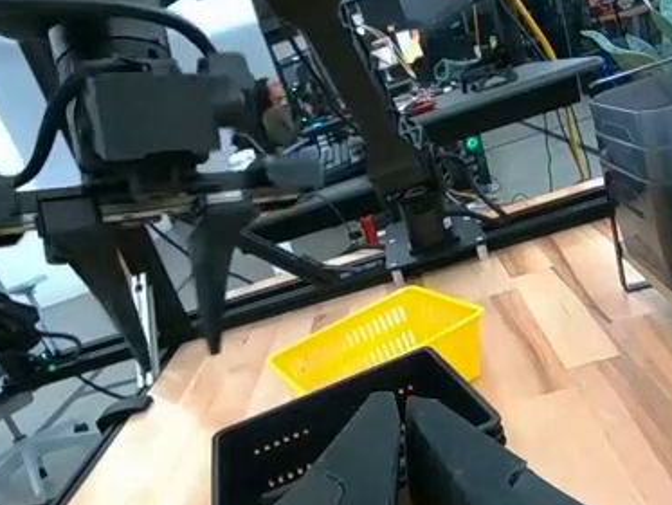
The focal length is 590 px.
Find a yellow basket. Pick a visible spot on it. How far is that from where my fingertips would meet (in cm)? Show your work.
Where the fingertips would meet: at (408, 412), depth ≈ 10.9 cm
Yellow basket: at (417, 318), depth ≈ 53.8 cm
Ahead = object depth - fingertip depth = 53.8 - 10.9 = 42.9 cm
Right of the fingertips ≈ 4.9 cm
Down from the fingertips ≈ -1.4 cm
Straight-line distance = √(ahead² + right² + down²) = √(42.9² + 4.9² + (-1.4)²) = 43.2 cm
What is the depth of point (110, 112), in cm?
23.9
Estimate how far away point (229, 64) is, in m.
0.26
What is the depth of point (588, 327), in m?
0.49
